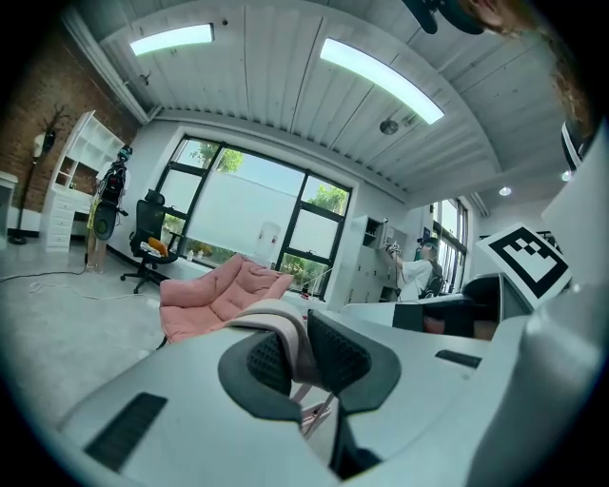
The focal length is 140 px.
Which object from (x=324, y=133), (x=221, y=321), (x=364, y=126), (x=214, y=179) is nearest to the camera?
(x=221, y=321)

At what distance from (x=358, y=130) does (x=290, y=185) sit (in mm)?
1449

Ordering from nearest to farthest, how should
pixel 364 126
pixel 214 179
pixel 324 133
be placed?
pixel 364 126 < pixel 324 133 < pixel 214 179

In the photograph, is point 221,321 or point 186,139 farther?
point 186,139

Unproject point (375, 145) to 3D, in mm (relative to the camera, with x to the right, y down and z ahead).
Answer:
(1145, -1501, 1879)

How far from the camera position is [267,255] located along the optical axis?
189.4cm

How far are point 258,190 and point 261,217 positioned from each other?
0.49m

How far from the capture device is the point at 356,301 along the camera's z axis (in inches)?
74.87

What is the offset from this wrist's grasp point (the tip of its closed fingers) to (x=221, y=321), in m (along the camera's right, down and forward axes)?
(-0.590, 0.533, 0.775)

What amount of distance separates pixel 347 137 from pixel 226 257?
9.147ft

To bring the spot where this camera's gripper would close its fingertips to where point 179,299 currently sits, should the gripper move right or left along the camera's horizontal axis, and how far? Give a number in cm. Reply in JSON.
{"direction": "left", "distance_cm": 80.5}

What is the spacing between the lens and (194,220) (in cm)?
215.8

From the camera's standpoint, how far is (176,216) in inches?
80.41

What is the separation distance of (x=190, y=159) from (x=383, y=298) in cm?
424.5

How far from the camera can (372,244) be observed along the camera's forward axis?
213.4 centimetres

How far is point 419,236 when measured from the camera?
9.395 feet

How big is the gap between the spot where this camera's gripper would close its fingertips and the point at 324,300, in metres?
2.57

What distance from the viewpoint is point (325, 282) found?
8.511 feet

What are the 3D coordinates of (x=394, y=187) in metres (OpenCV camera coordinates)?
(1.920, -1.106, 2.618)

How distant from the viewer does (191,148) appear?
2149mm

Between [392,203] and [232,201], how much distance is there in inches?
122.76

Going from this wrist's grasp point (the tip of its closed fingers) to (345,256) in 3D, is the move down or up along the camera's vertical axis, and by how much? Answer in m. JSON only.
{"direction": "down", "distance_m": 0.194}

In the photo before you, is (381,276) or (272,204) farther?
(272,204)

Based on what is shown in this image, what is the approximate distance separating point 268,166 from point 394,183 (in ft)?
8.36

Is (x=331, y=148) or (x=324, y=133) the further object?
(x=331, y=148)

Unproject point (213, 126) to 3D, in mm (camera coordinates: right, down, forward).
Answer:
(-1564, -2037, 1919)

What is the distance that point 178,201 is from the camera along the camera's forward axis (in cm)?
206.5
